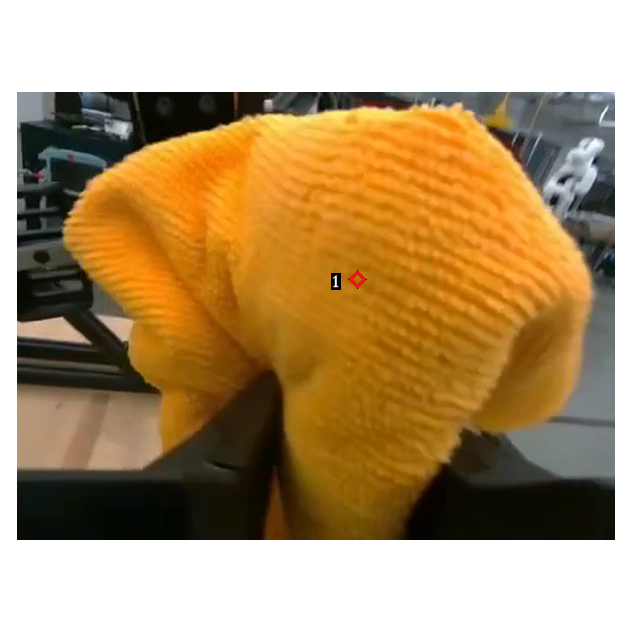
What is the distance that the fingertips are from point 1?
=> 52 millimeters
